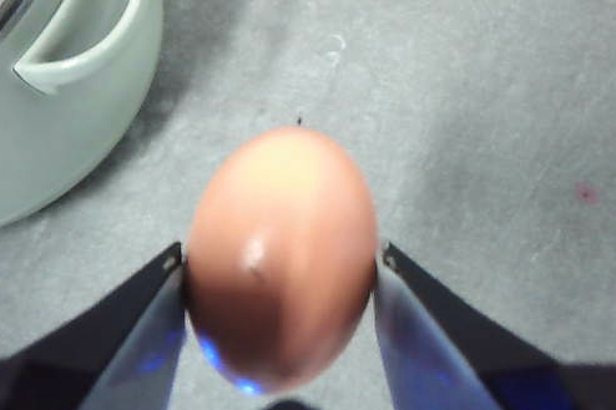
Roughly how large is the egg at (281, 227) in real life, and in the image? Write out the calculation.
Real span ≈ 5.4 cm
Opposite edges: (281, 128), (281, 390)
Apparent span = 390 - 128 = 262 px
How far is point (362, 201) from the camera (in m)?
0.12
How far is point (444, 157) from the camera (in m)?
0.32
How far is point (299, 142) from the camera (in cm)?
12.3
